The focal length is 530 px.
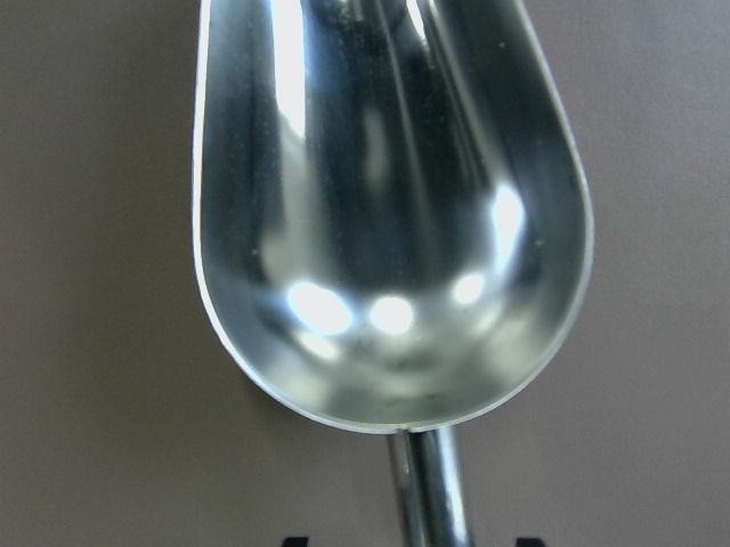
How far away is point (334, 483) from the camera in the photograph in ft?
0.597

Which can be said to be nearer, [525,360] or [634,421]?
[525,360]

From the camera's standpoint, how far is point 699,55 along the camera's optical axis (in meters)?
0.165

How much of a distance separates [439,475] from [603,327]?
0.074 metres

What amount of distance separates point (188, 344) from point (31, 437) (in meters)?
0.064

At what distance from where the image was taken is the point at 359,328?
0.150m

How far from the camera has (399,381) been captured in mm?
147

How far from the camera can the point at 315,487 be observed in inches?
7.17

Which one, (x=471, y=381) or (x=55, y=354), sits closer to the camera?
(x=471, y=381)

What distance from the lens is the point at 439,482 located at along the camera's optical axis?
0.174m

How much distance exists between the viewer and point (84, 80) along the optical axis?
16.3 centimetres

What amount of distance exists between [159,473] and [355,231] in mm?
109

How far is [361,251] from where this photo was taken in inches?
5.99

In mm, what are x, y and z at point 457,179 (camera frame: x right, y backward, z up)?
(26, -152, 27)

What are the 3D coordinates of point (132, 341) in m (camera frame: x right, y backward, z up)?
(-0.077, -0.174, -0.023)

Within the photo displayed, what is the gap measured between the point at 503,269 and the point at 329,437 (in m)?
0.082

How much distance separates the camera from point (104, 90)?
0.163 m

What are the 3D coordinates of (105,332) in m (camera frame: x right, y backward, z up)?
(-0.086, -0.174, -0.020)

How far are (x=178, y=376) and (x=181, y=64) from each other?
0.100m

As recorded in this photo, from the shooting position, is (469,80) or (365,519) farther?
(365,519)
